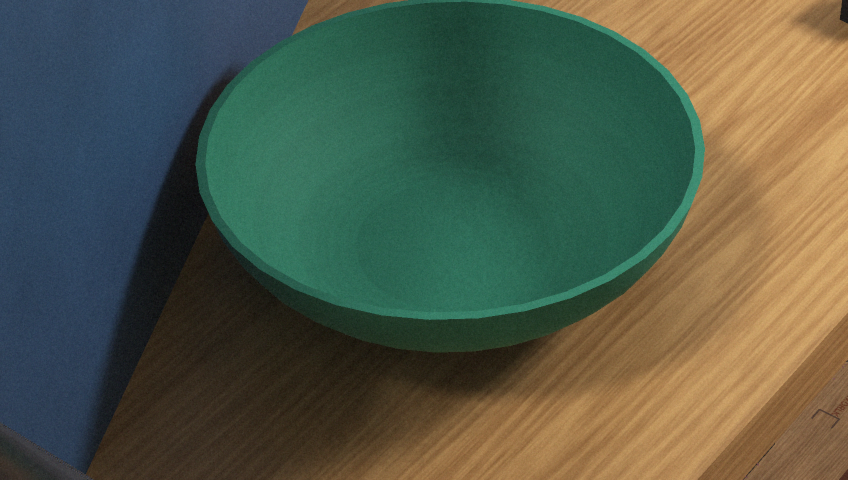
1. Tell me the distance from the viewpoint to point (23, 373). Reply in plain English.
Point (23, 373) has a depth from the camera of 510 millimetres.
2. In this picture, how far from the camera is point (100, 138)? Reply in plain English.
The camera sees point (100, 138) at a depth of 544 millimetres.
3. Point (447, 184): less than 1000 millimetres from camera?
yes
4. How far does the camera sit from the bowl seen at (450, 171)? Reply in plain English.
The bowl seen at (450, 171) has a depth from the camera of 656 millimetres.
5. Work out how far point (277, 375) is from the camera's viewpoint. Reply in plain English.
The distance between the lens and point (277, 375) is 593 millimetres.
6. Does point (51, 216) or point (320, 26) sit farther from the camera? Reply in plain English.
For point (51, 216) versus point (320, 26), the deeper object is point (320, 26).
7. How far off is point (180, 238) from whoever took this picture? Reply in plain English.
The distance between the lens and point (180, 238) is 625 millimetres.
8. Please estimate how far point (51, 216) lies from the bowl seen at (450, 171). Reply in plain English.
Straight-line distance, point (51, 216) to the bowl seen at (450, 171): 179 millimetres.
